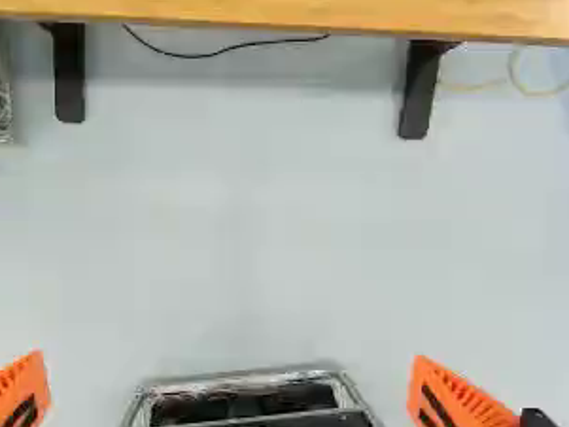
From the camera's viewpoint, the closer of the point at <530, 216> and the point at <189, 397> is the point at <189, 397>.
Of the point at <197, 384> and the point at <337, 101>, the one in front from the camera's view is the point at <197, 384>.
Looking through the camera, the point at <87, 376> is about 1.16 metres away.
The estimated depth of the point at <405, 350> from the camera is 1.29 metres.
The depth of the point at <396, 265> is 1.28 metres.
